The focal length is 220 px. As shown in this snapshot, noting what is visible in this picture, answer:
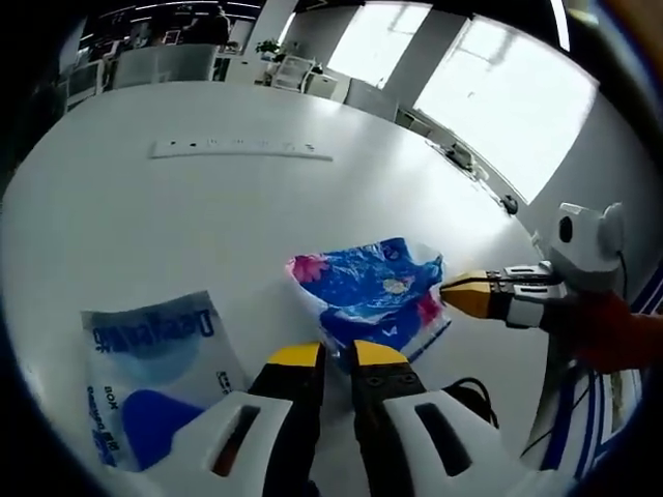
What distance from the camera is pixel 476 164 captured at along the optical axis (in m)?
1.294

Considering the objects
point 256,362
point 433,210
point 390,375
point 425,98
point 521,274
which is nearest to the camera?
point 390,375

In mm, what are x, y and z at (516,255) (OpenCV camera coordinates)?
(565, 26, 524)

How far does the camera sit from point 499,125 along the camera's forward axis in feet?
5.105

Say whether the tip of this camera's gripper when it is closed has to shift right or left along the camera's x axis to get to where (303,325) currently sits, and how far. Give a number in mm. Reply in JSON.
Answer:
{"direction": "left", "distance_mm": 22}

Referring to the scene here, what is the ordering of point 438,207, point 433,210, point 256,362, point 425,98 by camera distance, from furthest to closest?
point 425,98
point 438,207
point 433,210
point 256,362

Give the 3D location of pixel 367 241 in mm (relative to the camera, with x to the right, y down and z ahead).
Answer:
(32, -6, 236)

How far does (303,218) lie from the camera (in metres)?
0.219

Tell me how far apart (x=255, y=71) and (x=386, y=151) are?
294.1 cm

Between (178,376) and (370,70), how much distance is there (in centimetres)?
377.0

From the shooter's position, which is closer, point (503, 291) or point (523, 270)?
point (503, 291)

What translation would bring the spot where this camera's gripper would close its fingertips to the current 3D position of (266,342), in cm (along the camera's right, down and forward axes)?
(-4.3, 1.1, 0.2)

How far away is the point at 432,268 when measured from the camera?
180 millimetres

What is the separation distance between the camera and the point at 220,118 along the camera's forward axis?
1.015 feet

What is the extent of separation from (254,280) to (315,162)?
0.227 meters

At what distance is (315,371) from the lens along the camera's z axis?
0.260ft

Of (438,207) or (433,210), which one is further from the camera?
(438,207)

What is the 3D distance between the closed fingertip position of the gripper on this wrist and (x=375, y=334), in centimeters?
2.8

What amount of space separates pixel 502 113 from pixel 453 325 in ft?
8.333

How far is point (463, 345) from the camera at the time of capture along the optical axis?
19.1cm

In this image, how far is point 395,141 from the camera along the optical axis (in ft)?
2.239

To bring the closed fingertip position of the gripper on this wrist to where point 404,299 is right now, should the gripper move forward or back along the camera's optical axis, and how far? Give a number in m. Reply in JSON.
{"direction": "forward", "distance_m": 0.031}

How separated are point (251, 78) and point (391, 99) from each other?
211.0cm

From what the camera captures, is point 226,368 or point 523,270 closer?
point 226,368

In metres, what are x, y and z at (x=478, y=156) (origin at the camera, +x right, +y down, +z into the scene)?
(1.454, -0.936, 1.793)

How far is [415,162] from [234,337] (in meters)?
0.646

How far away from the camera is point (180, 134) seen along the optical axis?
0.234 metres
